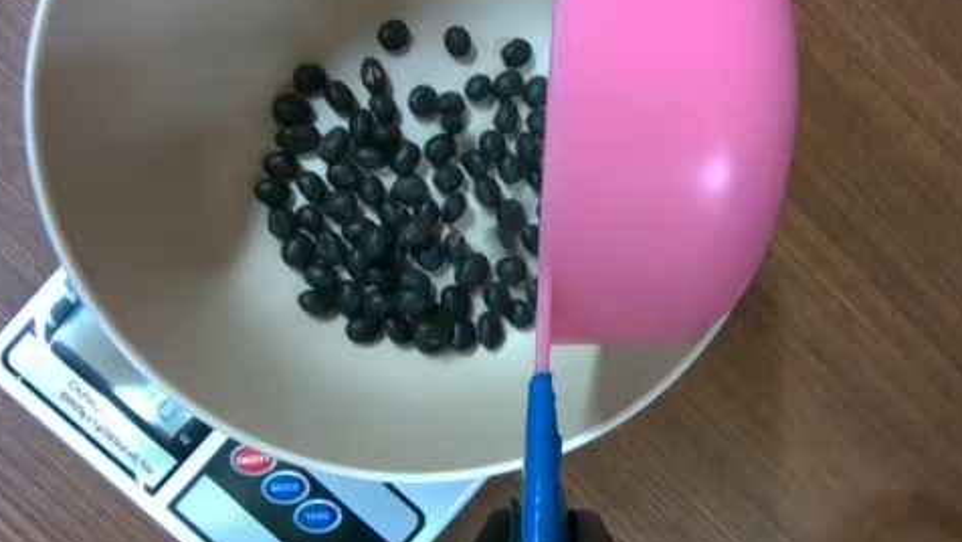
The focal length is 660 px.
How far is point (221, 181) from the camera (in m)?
0.19
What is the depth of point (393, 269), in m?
0.20
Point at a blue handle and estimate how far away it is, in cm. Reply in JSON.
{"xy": [544, 528], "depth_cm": 7.6}
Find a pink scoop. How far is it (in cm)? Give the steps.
Location: (676, 73)
Edges: (545, 137), (790, 148)
Size in the image = sqrt((790 - 545)^2 + (148 - 137)^2) = 245 px
True size: about 3.5 cm
Distance = focal length * true size / size in the image = 660 * 3.5 / 245 = 9.4 cm
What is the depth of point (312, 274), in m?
0.20
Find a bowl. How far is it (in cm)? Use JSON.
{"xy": [180, 23], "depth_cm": 16.8}
